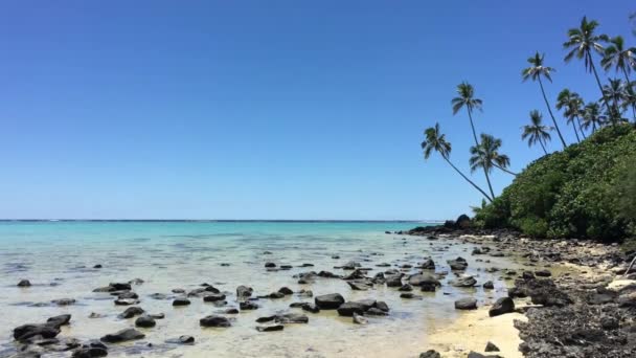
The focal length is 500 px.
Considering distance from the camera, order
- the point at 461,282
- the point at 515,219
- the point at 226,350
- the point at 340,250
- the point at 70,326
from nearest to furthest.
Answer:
1. the point at 226,350
2. the point at 70,326
3. the point at 461,282
4. the point at 340,250
5. the point at 515,219

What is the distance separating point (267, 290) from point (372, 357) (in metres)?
9.43

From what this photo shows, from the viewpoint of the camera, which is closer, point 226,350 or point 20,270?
point 226,350

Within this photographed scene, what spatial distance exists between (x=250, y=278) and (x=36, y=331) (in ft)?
37.8

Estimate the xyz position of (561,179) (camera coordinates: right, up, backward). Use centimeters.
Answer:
(2233, -5, -4584)

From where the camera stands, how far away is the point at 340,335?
11891mm

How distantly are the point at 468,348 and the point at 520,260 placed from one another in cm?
2206

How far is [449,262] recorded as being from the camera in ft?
93.5

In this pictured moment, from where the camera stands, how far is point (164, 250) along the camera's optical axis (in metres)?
40.2

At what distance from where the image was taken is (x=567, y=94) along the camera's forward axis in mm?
76750

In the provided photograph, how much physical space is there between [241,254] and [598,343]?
94.6 ft

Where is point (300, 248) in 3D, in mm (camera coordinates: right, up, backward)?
(-1527, -6153, -44156)

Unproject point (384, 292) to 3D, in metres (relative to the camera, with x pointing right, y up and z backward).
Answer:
(2.46, -4.21, -18.50)

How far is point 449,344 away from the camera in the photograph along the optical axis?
1073cm

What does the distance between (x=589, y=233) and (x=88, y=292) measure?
3374 cm

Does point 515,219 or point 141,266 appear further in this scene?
point 515,219

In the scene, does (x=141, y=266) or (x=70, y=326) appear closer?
(x=70, y=326)

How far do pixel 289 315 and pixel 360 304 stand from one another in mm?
2278

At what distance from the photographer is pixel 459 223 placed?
74938 millimetres

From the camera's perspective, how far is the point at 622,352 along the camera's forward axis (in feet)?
28.6

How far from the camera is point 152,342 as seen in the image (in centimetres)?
1112

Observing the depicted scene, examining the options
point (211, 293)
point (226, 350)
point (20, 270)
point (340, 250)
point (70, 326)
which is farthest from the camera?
point (340, 250)

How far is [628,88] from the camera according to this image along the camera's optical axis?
68.3 meters
